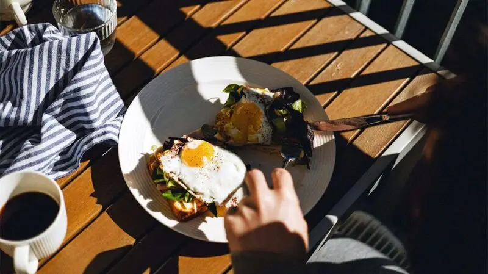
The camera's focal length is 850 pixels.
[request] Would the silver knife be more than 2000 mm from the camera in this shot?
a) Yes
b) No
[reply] b
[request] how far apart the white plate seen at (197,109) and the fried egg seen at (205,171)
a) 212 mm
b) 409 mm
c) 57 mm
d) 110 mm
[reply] d
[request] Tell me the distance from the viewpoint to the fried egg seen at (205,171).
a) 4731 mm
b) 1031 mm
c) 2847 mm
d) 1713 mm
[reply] b
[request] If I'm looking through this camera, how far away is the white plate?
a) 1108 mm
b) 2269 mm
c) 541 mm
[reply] a
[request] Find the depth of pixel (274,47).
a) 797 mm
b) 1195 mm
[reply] b
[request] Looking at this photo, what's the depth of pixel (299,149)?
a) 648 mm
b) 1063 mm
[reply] b
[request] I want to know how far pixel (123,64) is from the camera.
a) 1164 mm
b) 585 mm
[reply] a
